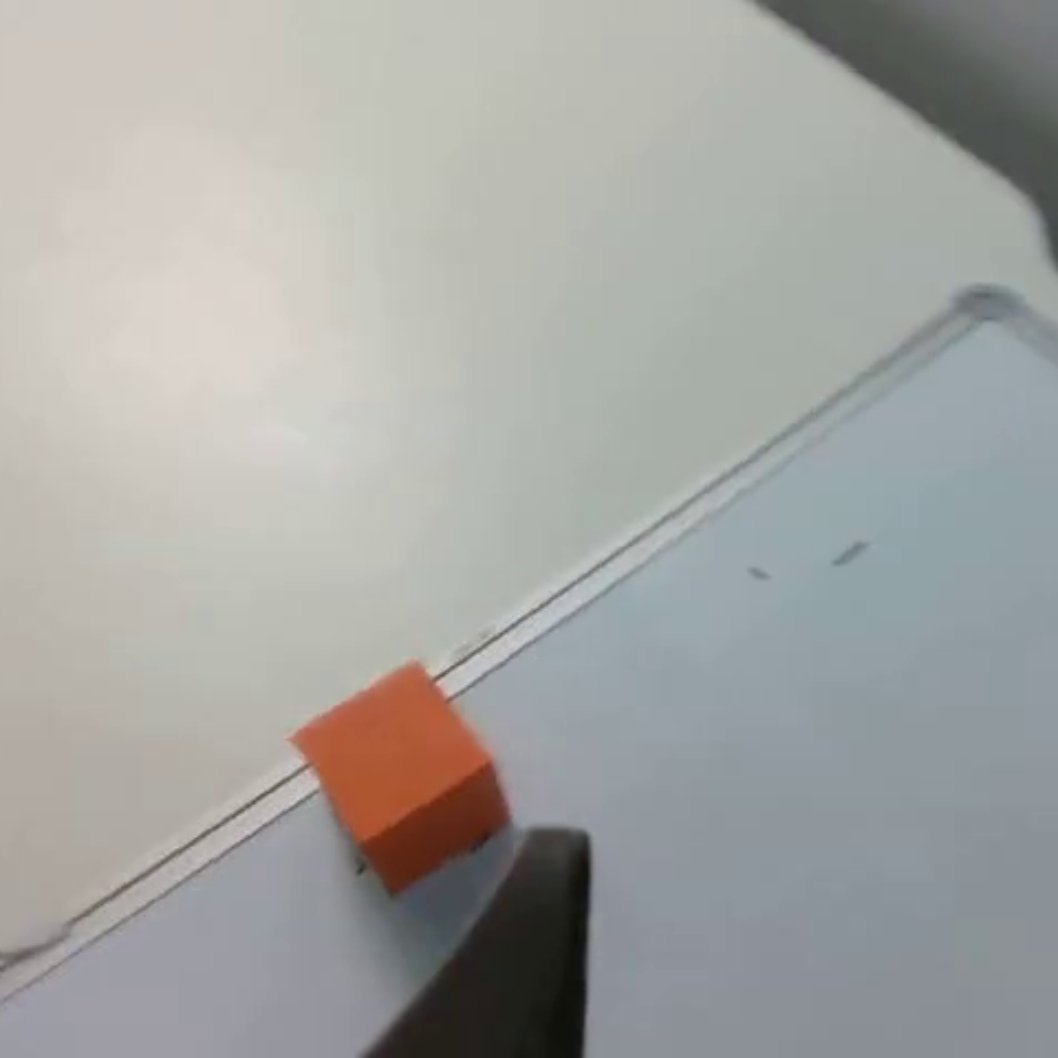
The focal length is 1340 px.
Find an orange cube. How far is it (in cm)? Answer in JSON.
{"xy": [408, 781], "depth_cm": 44.0}
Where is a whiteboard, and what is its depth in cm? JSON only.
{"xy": [977, 781], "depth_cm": 49.5}
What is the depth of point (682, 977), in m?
0.458
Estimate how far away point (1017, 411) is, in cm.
58.6
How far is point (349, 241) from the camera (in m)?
0.650
